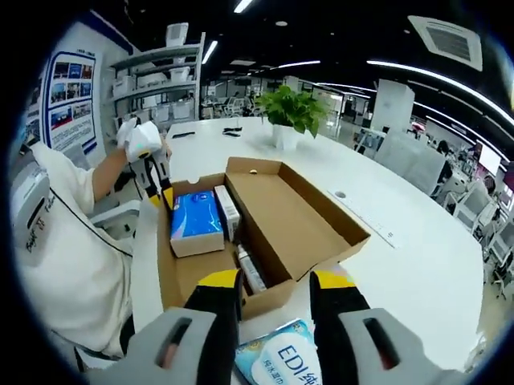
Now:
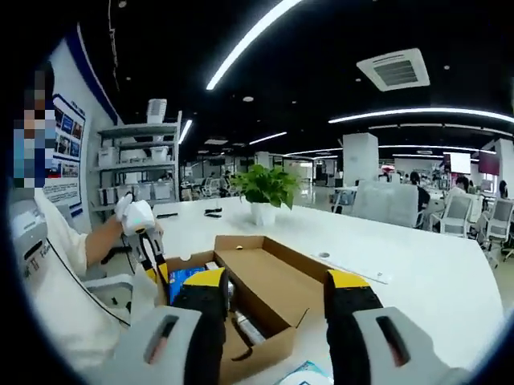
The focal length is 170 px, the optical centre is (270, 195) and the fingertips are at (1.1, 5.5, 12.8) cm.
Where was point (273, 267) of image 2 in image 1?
[287, 198]
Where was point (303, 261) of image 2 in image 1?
[318, 198]
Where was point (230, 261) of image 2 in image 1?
[241, 187]
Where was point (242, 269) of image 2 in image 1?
[252, 199]
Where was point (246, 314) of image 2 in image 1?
[248, 250]
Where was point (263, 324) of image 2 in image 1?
[265, 266]
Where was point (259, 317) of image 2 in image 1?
[262, 256]
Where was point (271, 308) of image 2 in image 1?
[275, 252]
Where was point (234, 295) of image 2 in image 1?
[240, 227]
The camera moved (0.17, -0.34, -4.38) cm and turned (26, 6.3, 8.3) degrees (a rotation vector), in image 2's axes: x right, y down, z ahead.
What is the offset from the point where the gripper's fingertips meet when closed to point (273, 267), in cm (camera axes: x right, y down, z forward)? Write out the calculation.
Same point in image 1: (287, 198)
Lens distortion: too large to triangulate
Estimated depth ~ 35.9 cm
Right of the camera ~ 0.6 cm
Down from the camera ~ 16.4 cm
From the fingertips = (right, down, depth) - fingertips = (0.6, 16.4, 35.9) - (1.1, 5.5, 12.8) = (-0.5, 10.9, 23.1) cm
Between the fingers? no
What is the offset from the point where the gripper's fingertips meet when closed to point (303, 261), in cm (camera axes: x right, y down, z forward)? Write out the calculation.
Same point in image 1: (318, 198)
Lens distortion: too large to triangulate
Estimated depth ~ 36.0 cm
Right of the camera ~ 7.4 cm
Down from the camera ~ 15.0 cm
From the fingertips = (right, down, depth) - fingertips = (7.4, 15.0, 36.0) - (1.1, 5.5, 12.8) = (6.3, 9.5, 23.2) cm
Between the fingers? no
